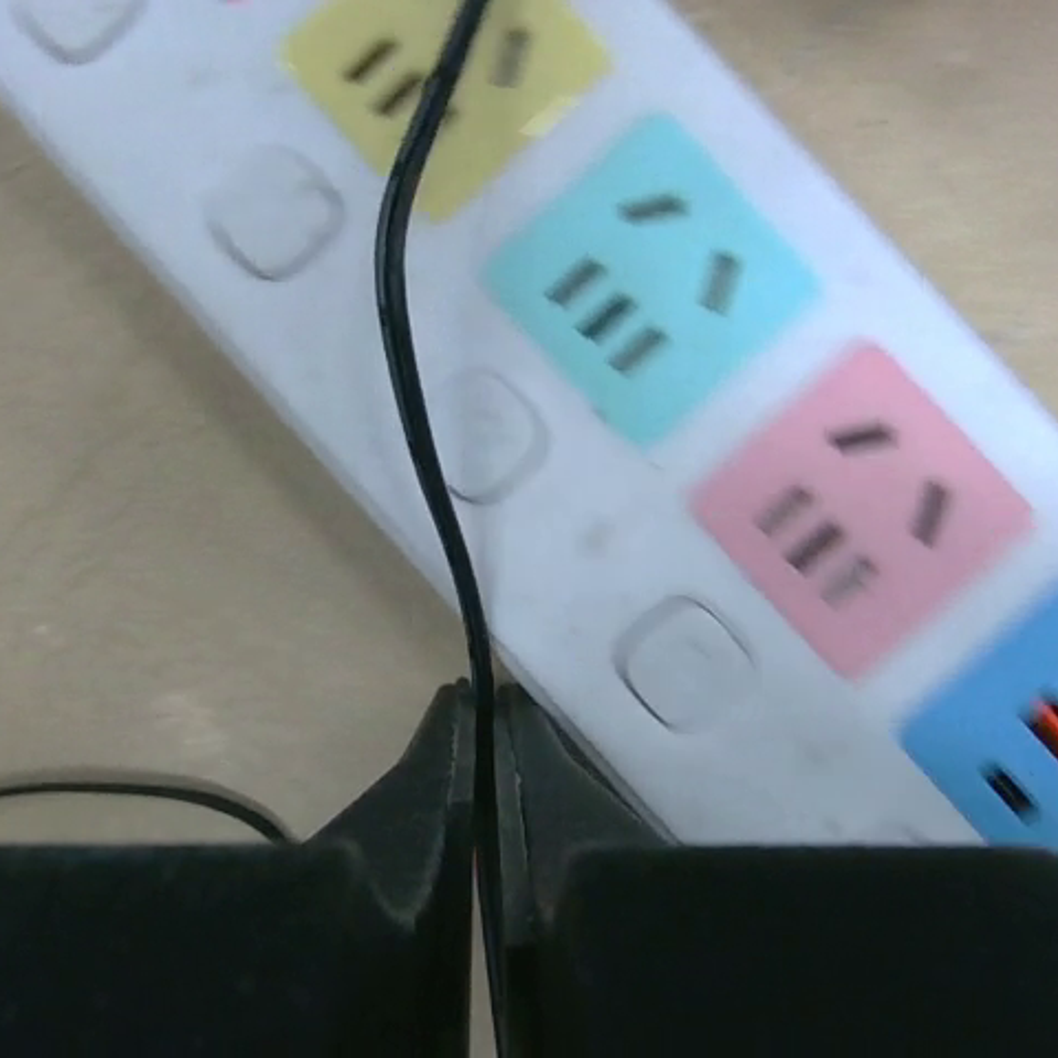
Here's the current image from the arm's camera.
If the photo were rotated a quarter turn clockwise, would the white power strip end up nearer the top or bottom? Bottom
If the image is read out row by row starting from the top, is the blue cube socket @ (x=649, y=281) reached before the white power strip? Yes
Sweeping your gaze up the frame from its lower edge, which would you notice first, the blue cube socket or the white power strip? The white power strip
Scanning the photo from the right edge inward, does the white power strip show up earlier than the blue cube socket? Yes
